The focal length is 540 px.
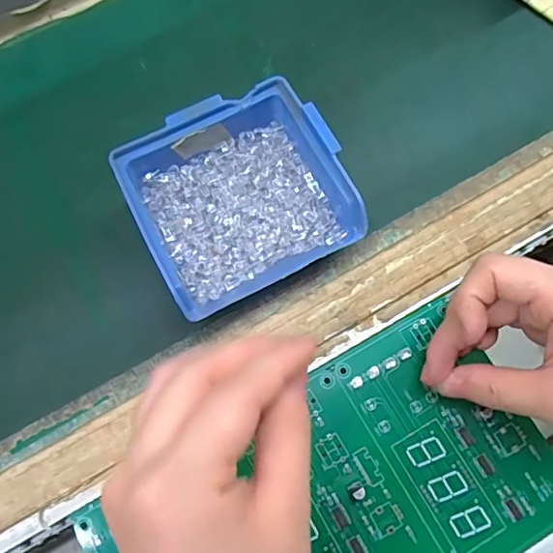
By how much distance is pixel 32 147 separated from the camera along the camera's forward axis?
0.330 metres

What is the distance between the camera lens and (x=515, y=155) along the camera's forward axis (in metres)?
0.316

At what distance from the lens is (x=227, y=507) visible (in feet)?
0.528

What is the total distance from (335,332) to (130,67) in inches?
8.28

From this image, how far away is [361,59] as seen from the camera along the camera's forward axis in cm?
34.6

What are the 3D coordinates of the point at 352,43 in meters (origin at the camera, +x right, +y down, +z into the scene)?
(0.049, -0.150, 0.349)

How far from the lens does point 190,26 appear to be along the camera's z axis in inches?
13.83

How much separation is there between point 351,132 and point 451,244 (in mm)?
91

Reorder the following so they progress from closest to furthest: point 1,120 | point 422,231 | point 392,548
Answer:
1. point 392,548
2. point 422,231
3. point 1,120

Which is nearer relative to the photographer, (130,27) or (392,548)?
(392,548)

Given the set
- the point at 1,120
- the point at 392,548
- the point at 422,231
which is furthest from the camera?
the point at 1,120

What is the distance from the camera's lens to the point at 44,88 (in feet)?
1.107

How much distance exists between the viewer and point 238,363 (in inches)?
7.63

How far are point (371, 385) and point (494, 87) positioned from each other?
0.653 ft

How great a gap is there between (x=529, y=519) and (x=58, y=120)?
1.132ft

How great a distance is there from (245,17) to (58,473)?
0.961 feet

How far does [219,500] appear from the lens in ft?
0.524

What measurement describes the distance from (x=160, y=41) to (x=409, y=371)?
25.6 cm

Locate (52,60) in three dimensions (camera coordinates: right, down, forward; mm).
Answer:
(-141, -136, 341)

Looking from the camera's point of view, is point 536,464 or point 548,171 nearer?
point 536,464

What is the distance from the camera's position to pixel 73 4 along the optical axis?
1.162ft

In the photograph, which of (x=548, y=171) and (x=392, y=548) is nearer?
(x=392, y=548)

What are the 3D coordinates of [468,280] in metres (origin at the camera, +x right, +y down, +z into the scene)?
(0.087, 0.002, 0.247)
